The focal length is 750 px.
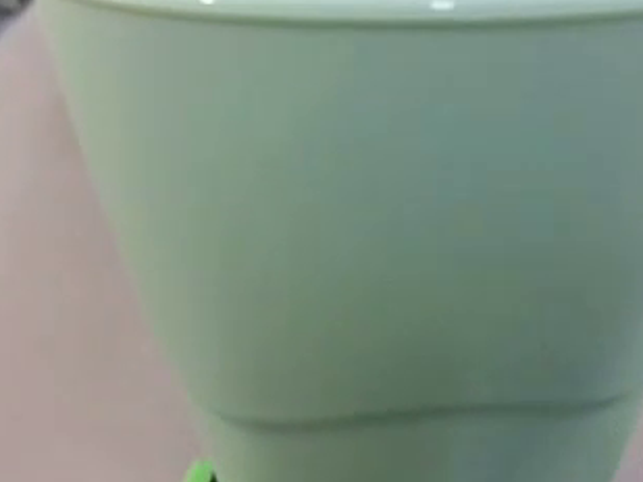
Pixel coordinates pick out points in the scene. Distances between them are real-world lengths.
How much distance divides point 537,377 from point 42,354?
21.6 centimetres

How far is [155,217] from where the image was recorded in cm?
7.0

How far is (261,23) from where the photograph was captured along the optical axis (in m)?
0.054

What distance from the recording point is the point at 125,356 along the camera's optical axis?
248 mm

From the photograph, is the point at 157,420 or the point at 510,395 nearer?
the point at 510,395

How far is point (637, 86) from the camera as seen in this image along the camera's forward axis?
2.18 inches

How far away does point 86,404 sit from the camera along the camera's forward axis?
0.755ft

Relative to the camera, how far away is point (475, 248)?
0.062m

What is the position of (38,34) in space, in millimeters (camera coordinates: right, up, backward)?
(-215, 153, -529)

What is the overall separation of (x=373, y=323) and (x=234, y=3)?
0.031 metres

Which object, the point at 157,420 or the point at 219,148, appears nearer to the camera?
the point at 219,148

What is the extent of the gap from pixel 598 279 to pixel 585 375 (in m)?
0.014

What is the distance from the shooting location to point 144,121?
6.4 cm

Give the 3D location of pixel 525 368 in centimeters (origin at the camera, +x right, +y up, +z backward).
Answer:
(2.0, -1.3, -7.2)

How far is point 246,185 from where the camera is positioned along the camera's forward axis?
63 mm

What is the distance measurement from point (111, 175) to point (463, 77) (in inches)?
1.41

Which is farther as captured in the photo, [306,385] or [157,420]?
[157,420]

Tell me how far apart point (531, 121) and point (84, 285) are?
0.250m

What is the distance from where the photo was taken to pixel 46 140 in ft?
1.253

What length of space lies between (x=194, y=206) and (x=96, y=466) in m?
0.169

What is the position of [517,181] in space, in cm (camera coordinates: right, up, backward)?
(1.6, 0.5, -5.9)
